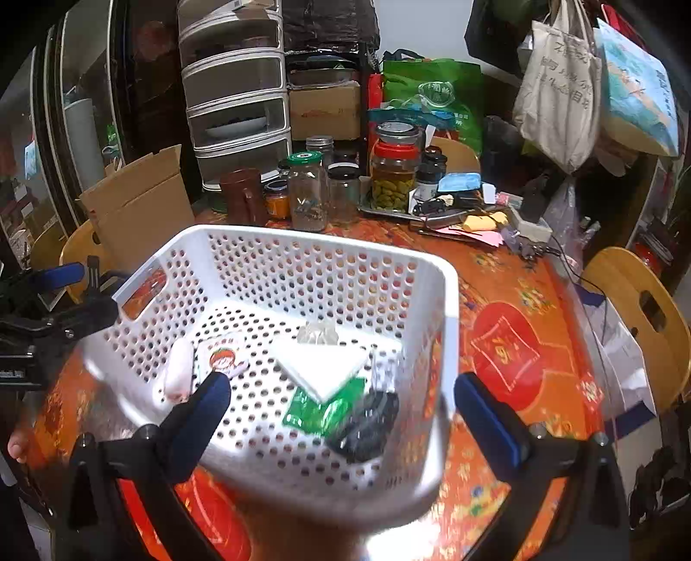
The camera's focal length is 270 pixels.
Looking at this photo, what's the depth of the green packet seen at (322, 410)? (Unit: m) Tell me briefly. 0.233m.
Does the camera see the round table seen at (510, 302) at a greater distance than the spot at pixel (456, 457)? True or false? true
What's the depth to the folded white cloth seen at (322, 365)? (Unit: m) Answer in a sentence. It's roughly 0.248m from the lens.
So how far away from us is the spot at pixel (442, 207) in this picture? (Unit: m) Answer in a sentence. It's about 0.486m away.
How long would a straight line from the round table seen at (510, 302) to the spot at pixel (215, 301) be? (Unit: m) Tell me briefly. About 0.442m.
